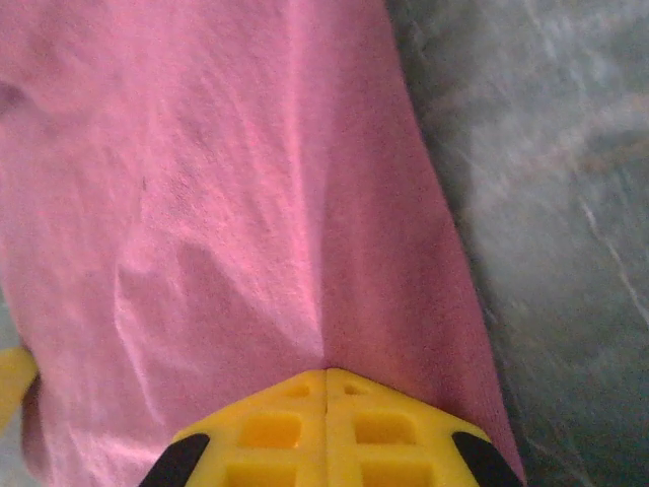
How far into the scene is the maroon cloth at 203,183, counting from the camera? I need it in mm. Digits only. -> 114
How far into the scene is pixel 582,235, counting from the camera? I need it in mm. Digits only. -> 64
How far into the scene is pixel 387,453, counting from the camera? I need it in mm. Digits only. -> 59
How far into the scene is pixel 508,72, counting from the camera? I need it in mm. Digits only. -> 68
